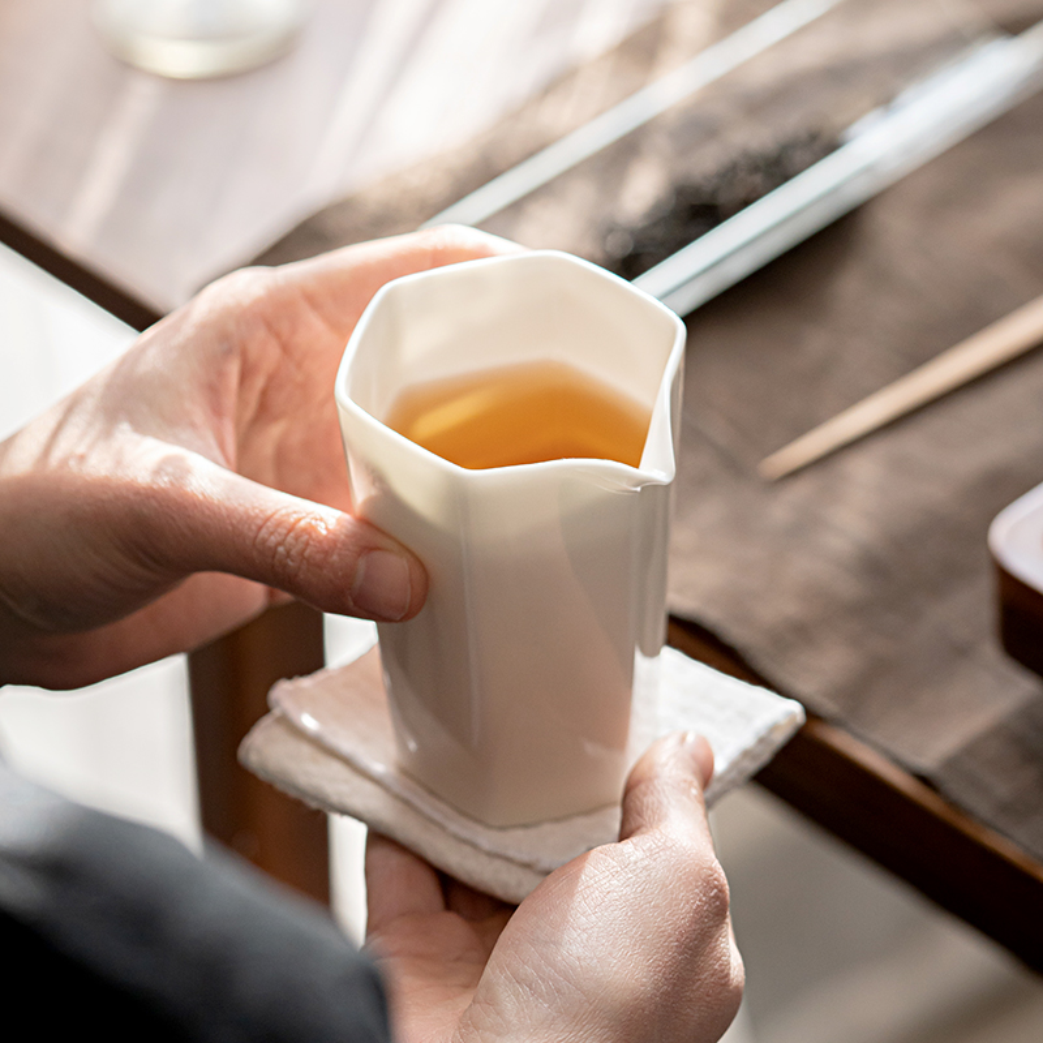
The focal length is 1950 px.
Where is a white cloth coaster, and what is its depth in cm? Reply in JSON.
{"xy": [490, 859], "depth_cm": 40.5}
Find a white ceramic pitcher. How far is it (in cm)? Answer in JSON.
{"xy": [516, 537], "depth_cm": 35.2}
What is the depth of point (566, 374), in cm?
38.8
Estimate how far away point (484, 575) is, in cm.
35.7
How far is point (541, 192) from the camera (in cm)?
57.0
